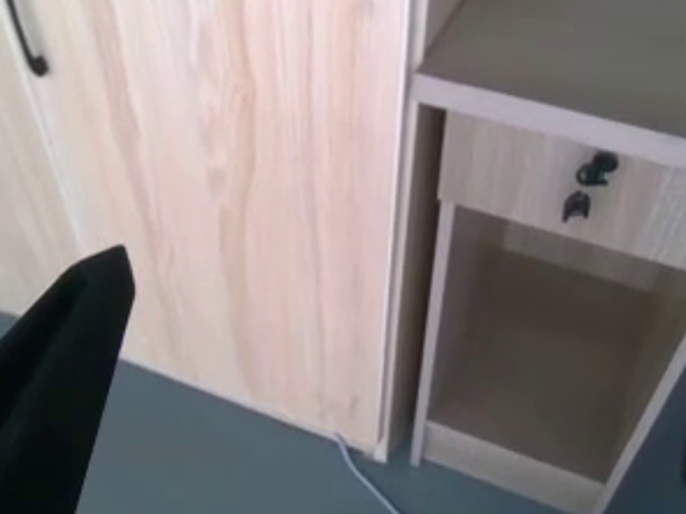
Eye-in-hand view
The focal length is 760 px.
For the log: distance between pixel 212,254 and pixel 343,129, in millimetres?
255
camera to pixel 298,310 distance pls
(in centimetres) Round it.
87
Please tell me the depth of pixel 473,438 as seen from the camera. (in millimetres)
972
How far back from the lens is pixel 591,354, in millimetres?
1053
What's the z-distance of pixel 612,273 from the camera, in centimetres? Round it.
112
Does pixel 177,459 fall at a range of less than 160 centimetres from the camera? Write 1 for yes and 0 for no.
1
